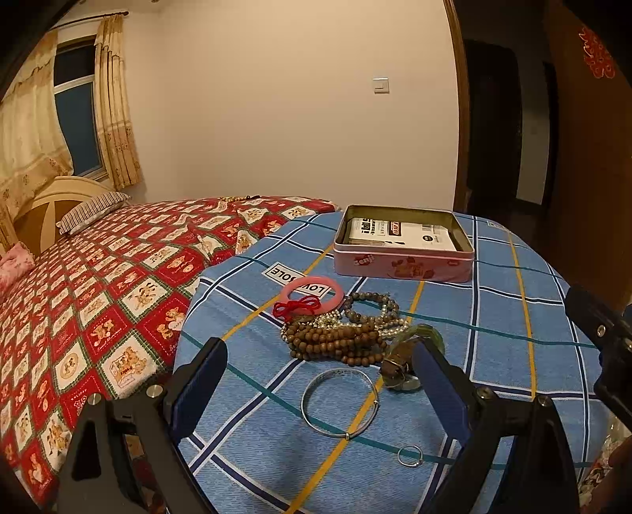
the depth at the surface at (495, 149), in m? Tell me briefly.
From the lens, the surface at (495, 149) is about 1.98 meters away.

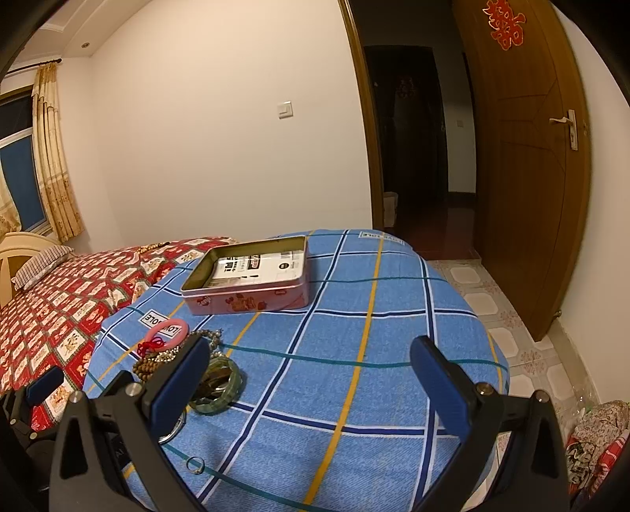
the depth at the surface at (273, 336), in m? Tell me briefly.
From the lens, the surface at (273, 336) is about 0.29 meters away.

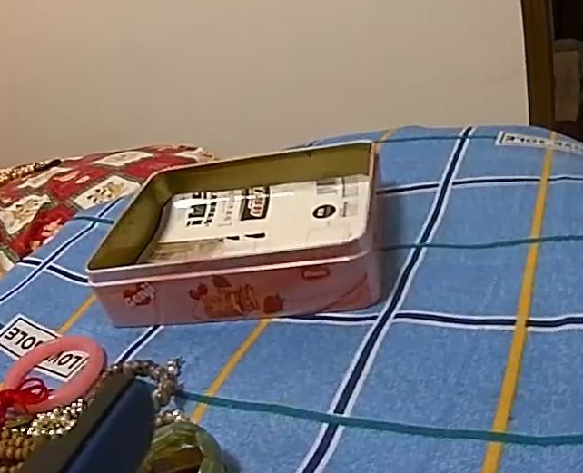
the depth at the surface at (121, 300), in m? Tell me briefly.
From the lens, the surface at (121, 300) is about 0.37 meters away.

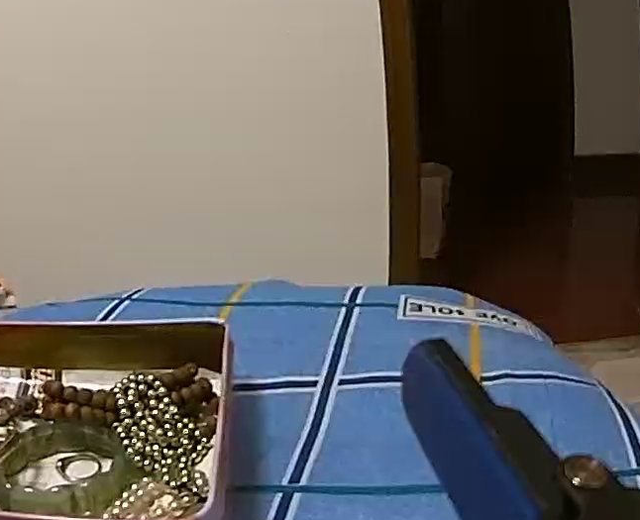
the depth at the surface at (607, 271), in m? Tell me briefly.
From the lens, the surface at (607, 271) is about 2.01 meters away.

